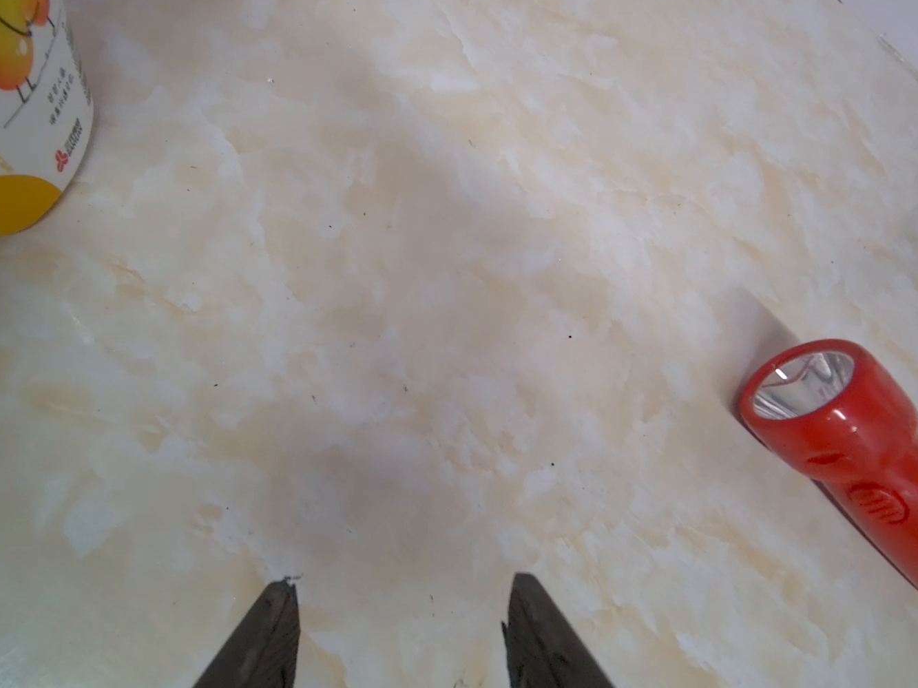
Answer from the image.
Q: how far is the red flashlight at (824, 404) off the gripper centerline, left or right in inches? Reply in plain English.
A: Should be 5.9 inches right.
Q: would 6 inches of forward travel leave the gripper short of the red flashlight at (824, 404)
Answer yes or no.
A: No.
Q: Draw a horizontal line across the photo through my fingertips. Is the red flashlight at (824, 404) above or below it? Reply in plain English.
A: In the photo, the red flashlight at (824, 404) is above the fingertips.
